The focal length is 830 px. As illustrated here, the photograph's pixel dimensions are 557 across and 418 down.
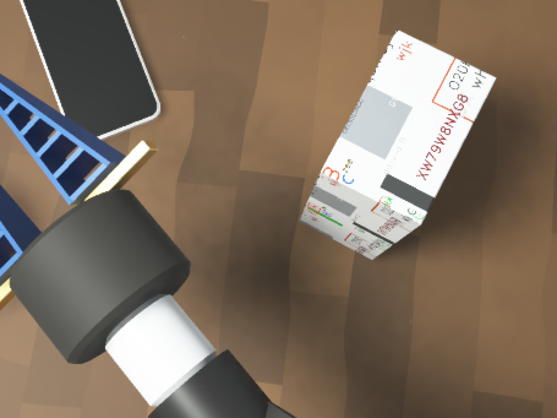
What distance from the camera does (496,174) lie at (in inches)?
24.12

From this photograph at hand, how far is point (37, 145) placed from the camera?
0.399 metres

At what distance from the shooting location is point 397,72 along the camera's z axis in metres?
0.452

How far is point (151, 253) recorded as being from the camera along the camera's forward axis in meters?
0.374

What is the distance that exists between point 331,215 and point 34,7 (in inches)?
11.00

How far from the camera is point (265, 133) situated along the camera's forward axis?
610 millimetres

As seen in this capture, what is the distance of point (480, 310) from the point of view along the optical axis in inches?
23.42

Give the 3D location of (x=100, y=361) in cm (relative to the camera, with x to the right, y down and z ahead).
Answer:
(-12.5, 10.7, 57.5)

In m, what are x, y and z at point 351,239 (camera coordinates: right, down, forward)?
(0.049, 0.021, 0.565)

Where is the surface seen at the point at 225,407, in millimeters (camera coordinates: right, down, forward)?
(-23, 88, 365)

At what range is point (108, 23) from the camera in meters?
0.611

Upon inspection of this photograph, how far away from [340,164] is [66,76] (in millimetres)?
259

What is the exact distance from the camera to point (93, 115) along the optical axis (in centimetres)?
59.8

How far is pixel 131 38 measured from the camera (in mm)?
610

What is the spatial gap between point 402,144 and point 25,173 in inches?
11.55
